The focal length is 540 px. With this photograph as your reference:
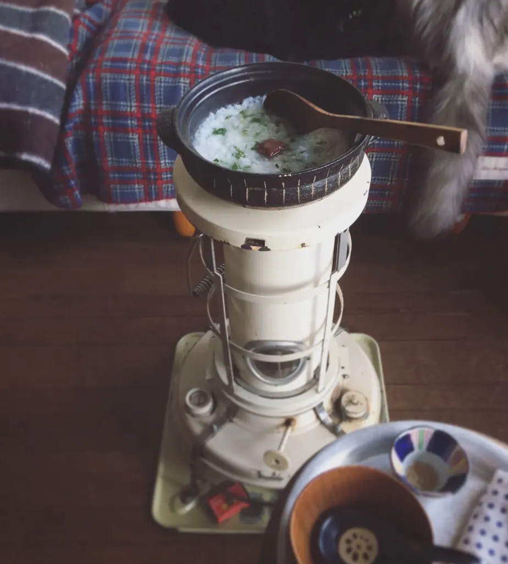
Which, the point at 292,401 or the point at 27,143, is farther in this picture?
the point at 27,143

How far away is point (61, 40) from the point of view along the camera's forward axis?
1.38 metres

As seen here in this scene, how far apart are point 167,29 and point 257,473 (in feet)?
3.77

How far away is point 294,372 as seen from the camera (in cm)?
105

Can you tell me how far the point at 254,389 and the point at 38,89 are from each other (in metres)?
0.88

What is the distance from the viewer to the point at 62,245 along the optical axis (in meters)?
1.69

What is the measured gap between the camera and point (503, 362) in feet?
4.44

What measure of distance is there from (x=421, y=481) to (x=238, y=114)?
0.59 m

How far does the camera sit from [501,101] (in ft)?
4.24

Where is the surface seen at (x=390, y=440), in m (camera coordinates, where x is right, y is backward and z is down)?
(0.16, -0.62, 0.18)

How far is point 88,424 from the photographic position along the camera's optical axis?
126 cm

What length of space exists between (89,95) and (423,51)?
0.82 metres

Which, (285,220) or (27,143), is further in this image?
(27,143)

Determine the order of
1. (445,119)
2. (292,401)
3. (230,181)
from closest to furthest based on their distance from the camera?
(230,181)
(292,401)
(445,119)

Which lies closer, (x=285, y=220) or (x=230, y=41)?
(x=285, y=220)

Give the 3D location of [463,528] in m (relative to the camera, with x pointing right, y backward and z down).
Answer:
(0.22, -0.56, 0.26)

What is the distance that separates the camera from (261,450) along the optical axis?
1.08 meters

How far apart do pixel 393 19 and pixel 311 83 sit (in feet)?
2.27

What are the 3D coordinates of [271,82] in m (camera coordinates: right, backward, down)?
(0.03, -0.85, -0.32)

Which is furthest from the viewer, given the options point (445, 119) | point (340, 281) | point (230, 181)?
point (340, 281)

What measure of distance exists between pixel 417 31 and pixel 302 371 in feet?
2.80

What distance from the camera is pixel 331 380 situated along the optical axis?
1.12m

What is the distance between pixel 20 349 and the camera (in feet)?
4.65
